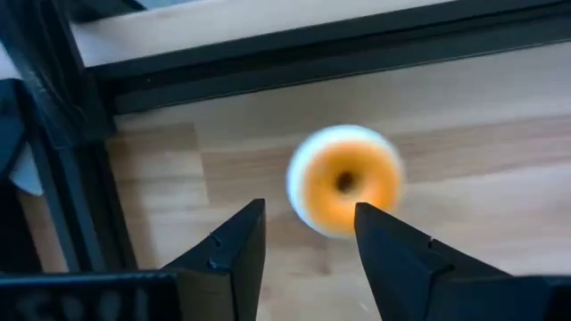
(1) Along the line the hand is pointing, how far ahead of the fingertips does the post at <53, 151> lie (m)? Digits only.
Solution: 0.051
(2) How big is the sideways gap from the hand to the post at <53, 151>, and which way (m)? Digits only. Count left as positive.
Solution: +0.137
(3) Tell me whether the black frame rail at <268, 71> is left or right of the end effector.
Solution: left
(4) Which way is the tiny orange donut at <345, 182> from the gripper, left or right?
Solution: right
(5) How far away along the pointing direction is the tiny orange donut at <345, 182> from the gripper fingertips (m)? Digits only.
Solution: 0.039
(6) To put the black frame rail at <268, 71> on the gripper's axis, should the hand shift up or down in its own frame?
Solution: up
